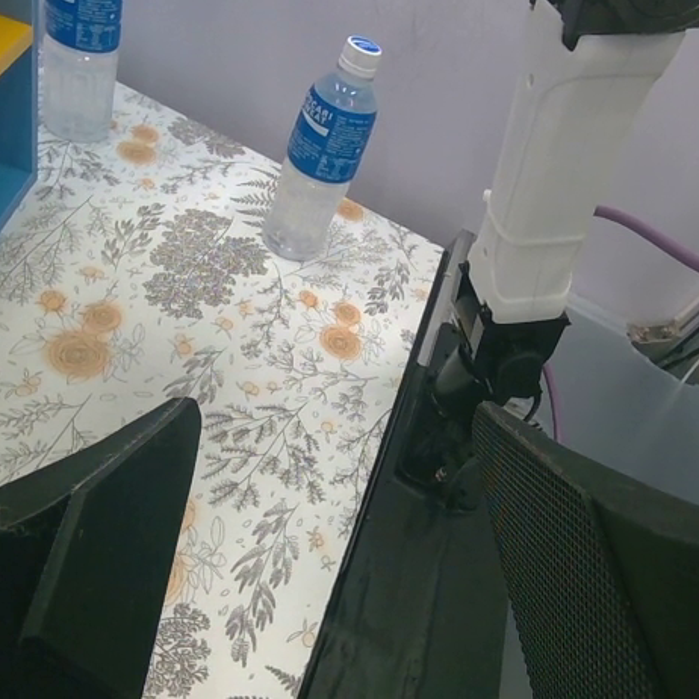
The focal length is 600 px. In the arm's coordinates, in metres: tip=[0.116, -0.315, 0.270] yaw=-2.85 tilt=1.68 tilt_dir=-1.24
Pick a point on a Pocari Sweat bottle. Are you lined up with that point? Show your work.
Pocari Sweat bottle: pixel (335, 123)
Where the gripper would land if lowered vertically: (165, 697)
Error right in the picture ~ 0.031 m
Error up in the picture ~ 0.385 m
Picture right, in the arm's axes = (cos(yaw), sin(yaw)) = (cos(-2.85), sin(-2.85)) = (-0.958, -0.287)
Picture up, in the arm's axes = (-sin(yaw), cos(yaw)) = (0.287, -0.958)
Move = error right * picture right + error up * picture up = 0.031 * (-0.958, -0.287) + 0.385 * (0.287, -0.958) = (0.081, -0.378) m
New position = tip + move = (0.116, -0.315) + (0.081, -0.378) = (0.197, -0.693) m
Length of the move = sqrt(0.081**2 + (-0.378)**2) = 0.387 m
Lined up (within 0.02 m)? 0.387 >= 0.02, so no
